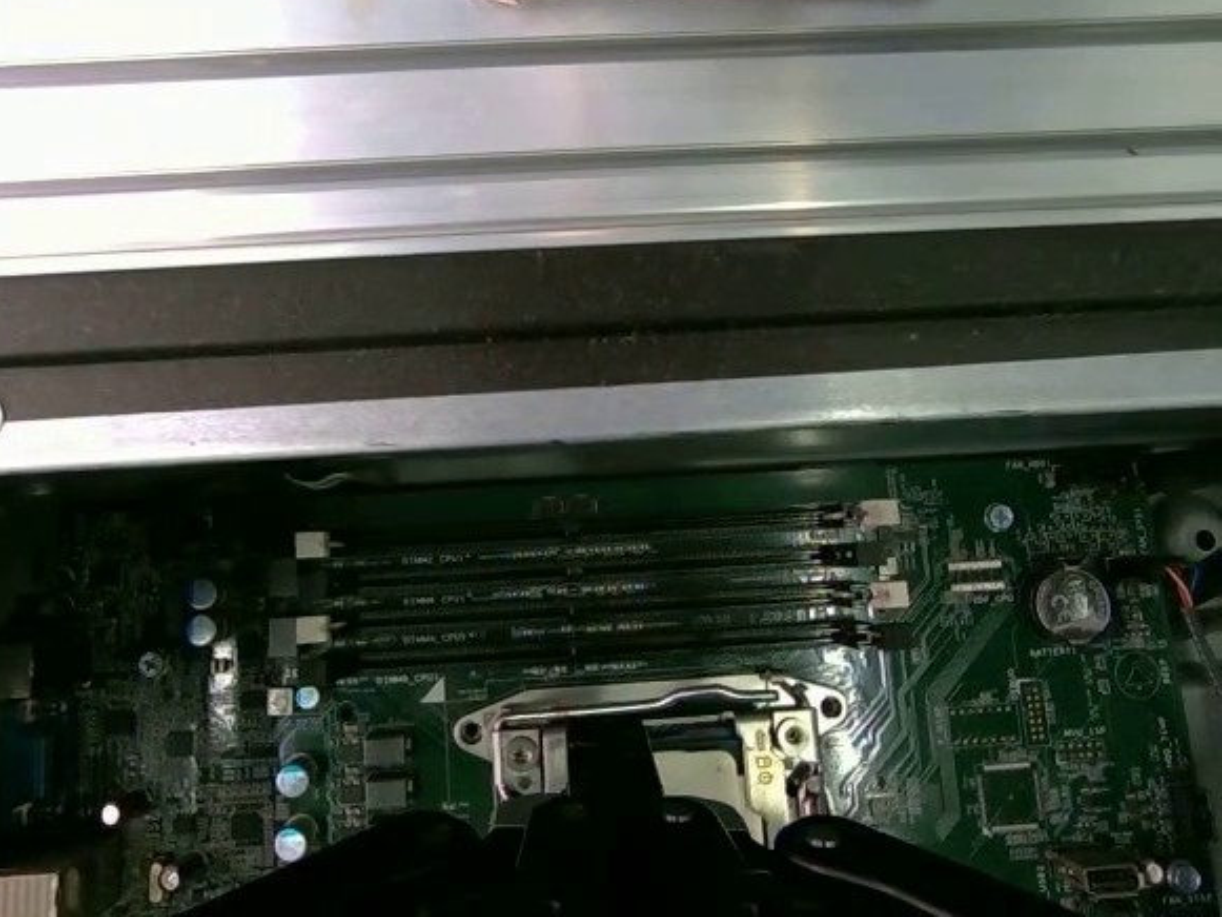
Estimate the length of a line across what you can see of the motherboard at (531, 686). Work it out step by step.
True size ≈ 29.2 cm
Edge pixels: (76, 687), (1176, 685)
Size in pixels = √((1176 − 76)² + (687 − 685)²) = 1100 px
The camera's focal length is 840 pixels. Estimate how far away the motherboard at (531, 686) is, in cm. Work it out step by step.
Depth = focal length × true size ÷ size in pixels = 840 × 29.2 ÷ 1100 = 22.3 cm
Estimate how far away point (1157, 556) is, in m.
0.23
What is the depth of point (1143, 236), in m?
0.08
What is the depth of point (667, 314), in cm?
7.8
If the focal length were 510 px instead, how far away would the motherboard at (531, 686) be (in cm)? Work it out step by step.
Depth = focal length × true size ÷ size in pixels = 510 × 29.2 ÷ 1100 = 13.5 cm
